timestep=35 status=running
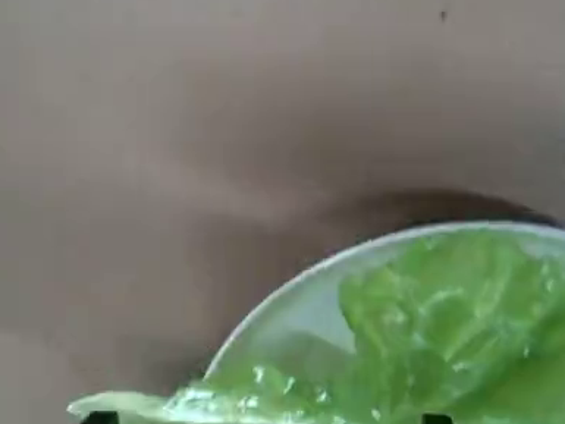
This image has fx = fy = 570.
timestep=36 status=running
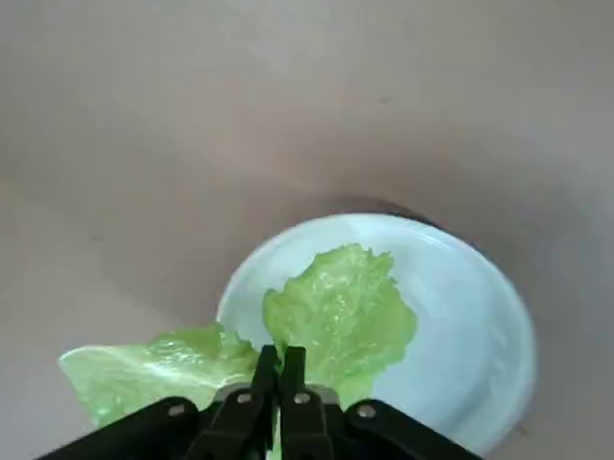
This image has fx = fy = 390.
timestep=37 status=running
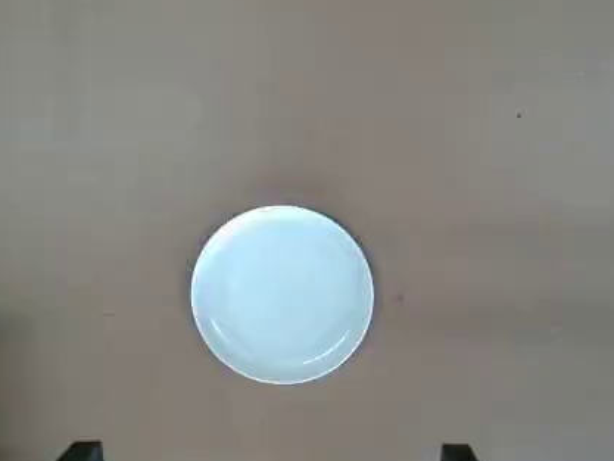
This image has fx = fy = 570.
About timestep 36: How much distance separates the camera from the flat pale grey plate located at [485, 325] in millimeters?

220 millimeters

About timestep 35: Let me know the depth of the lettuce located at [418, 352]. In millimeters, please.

164 millimeters

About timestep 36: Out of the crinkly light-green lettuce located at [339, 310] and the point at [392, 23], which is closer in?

the crinkly light-green lettuce located at [339, 310]

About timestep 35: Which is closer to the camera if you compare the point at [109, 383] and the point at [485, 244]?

the point at [485, 244]

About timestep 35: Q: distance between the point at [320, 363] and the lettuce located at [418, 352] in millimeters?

31 millimeters

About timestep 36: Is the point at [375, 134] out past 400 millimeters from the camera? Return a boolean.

false

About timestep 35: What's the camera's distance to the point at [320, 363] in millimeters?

176 millimeters

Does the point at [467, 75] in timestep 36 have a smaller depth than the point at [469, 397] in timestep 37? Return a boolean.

true

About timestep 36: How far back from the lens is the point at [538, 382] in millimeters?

244 millimeters

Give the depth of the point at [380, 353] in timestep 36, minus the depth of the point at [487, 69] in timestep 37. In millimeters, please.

-410 millimeters

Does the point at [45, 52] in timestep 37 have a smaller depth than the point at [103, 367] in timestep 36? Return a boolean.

false

